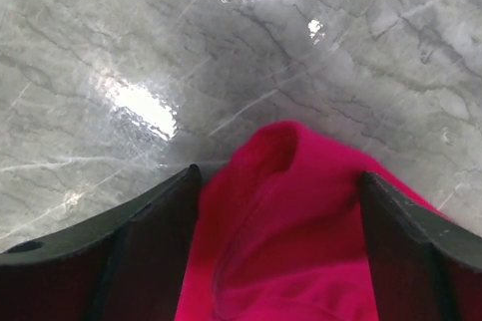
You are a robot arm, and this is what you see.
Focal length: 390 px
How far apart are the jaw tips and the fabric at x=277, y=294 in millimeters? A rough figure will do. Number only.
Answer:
46
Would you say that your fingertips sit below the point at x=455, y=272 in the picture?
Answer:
no
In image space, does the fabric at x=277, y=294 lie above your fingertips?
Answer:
no
